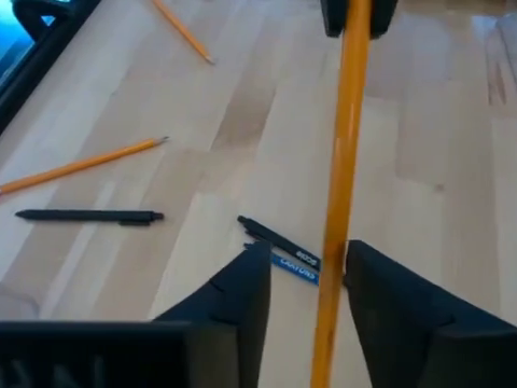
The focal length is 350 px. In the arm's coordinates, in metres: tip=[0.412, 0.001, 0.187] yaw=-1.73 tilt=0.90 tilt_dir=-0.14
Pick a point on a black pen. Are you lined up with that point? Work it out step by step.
Black pen: pixel (128, 217)
Spot straight below the gripper: (309, 269)
Gap right in the picture: about -0.157 m
Gap up in the picture: about 0.114 m
Picture right, in the arm's axes = (cos(yaw), sin(yaw)) = (cos(-1.73), sin(-1.73)) = (-0.159, -0.987)
Picture up, in the arm's axes = (-sin(yaw), cos(yaw)) = (0.987, -0.159)
Move = gap right * picture right + gap up * picture up = -0.157 * (-0.159, -0.987) + 0.114 * (0.987, -0.159) = (0.137, 0.137) m
Goal = tip + move = (0.412, 0.001) + (0.137, 0.137) = (0.549, 0.138) m
Distance to move = sqrt(0.137^2 + 0.137^2) = 0.194 m
Lined up (within 0.02 m)? 0.194 >= 0.02, so no
